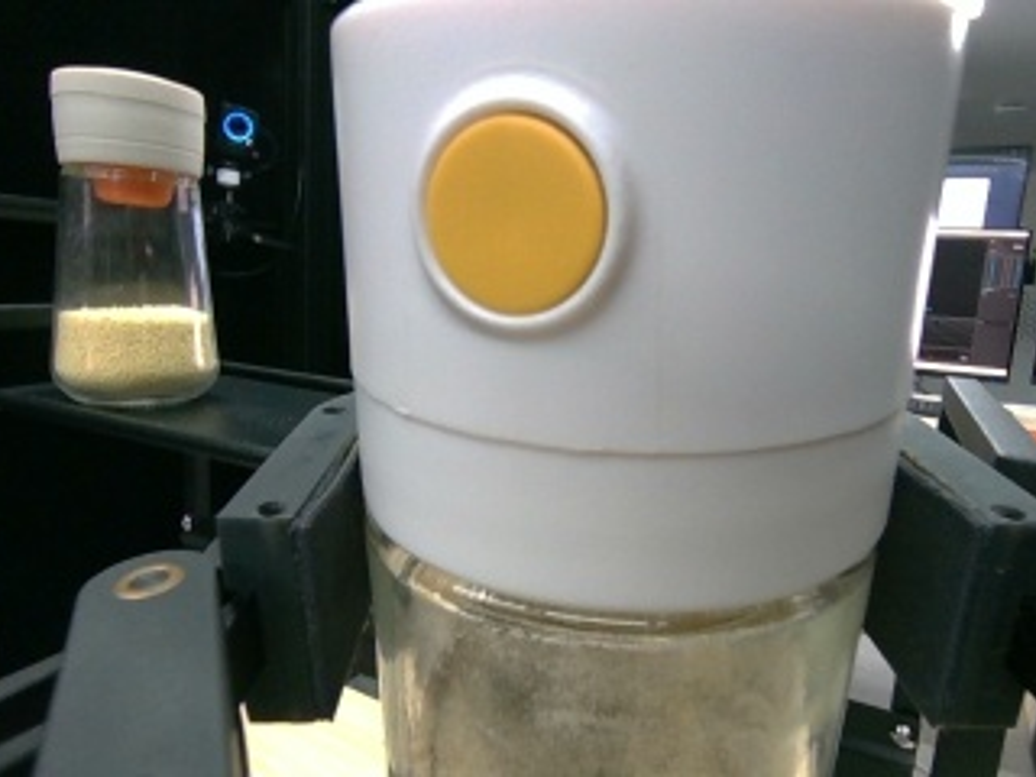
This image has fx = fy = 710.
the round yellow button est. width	14 millimeters
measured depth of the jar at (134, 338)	274 millimeters
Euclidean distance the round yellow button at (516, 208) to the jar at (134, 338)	271 millimeters
